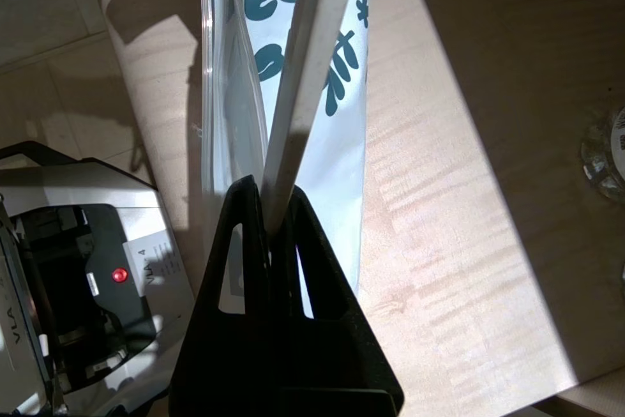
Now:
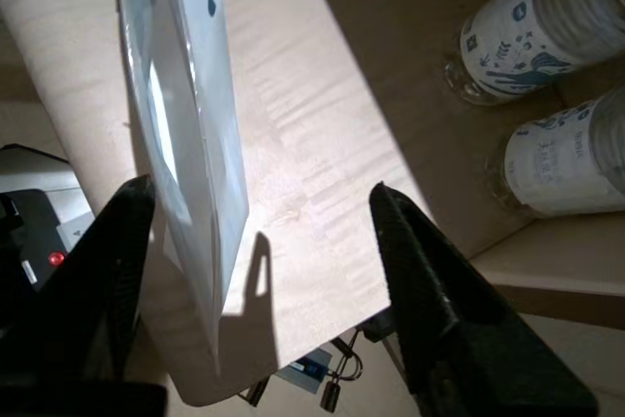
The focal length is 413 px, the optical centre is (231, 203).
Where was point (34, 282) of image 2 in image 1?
[96, 295]
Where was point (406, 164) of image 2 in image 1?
[528, 262]
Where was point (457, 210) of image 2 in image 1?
[584, 320]
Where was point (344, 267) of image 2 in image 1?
[448, 370]
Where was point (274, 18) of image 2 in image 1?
[397, 92]
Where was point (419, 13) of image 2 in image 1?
[557, 95]
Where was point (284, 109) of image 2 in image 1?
[398, 191]
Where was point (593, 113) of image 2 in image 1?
out of view
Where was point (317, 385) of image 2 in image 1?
out of view
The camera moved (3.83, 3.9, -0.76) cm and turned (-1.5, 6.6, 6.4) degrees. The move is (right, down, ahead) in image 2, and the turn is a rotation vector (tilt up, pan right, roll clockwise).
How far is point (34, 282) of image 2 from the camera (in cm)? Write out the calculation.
In image 1: (96, 295)
Lens distortion: small
Without the rotation = (96, 295) rotated by (1.5, -6.6, -6.4) degrees = (53, 305)
Parallax in y = 305 − 282 = 23 px
Pixels from centre = 305 − 203 = 102 px
Depth = (focal length × move down − pixels from centre × move ahead) ÷ parallax = (413 × 3.9 − 102 × (-0.76)) ÷ 23 = (1610.7 − (-77.52)) ÷ 23 = 1688.22 ÷ 23 = 73.4 cm
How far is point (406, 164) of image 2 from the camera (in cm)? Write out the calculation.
In image 1: (528, 262)
Lens distortion: small
Without the rotation = (528, 262) rotated by (1.5, -6.6, -6.4) degrees = (464, 219)
Parallax in x = 464 − 406 = 58 px
Pixels from centre = 464 − 231 = 233 px
Depth = (focal length × move right − pixels from centre × move ahead) ÷ parallax = (413 × 3.83 − 233 × (-0.76)) ÷ 58 = (1581.79 − (-177.08)) ÷ 58 = 1758.87 ÷ 58 = 30.3 cm
